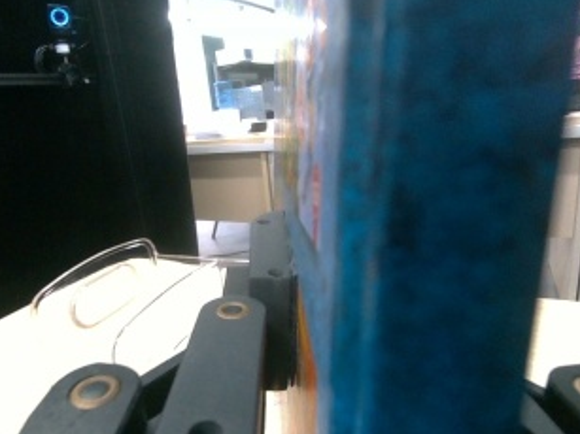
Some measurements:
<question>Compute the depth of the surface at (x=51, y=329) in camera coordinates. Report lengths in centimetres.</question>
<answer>53.2 cm</answer>
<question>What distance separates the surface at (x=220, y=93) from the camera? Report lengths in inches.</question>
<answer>154.9 in</answer>
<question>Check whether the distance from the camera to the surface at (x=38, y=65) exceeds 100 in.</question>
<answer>no</answer>
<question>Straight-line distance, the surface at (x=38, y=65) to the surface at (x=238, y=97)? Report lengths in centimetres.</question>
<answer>275.4 cm</answer>
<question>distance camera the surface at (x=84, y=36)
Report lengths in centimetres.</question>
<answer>139.3 cm</answer>
